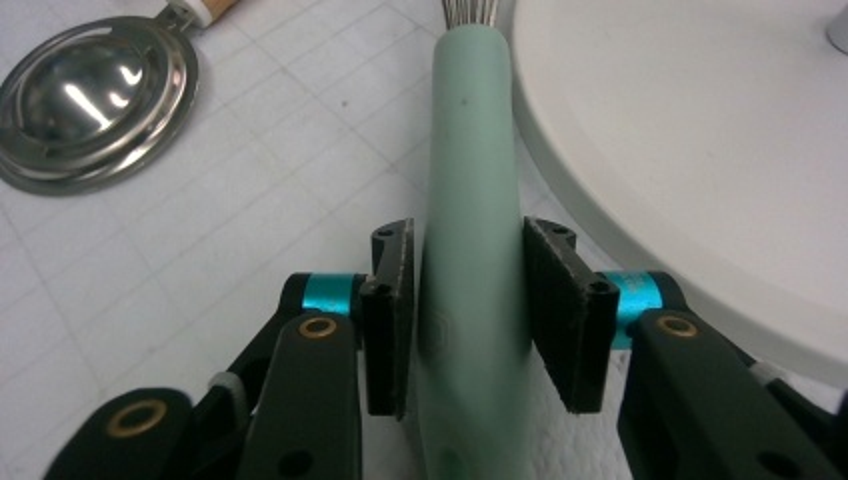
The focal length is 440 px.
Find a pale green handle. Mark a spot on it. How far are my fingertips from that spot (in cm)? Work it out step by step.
Where the fingertips would meet: at (459, 264), depth: about 11.2 cm
Pale green handle: at (473, 319), depth: about 8.0 cm
Ahead = object depth - fingertip depth = 8.0 - 11.2 = -3.2 cm
Right of the fingertips: about 0.0 cm
Down from the fingertips: about 0.8 cm
Straight-line distance = sqrt(ahead^2 + right^2 + down^2) = sqrt((-3.2)^2 + 0.0^2 + 0.8^2) = 3.3 cm
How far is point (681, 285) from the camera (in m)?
0.104
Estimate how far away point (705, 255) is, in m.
0.104
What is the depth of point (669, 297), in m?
0.073
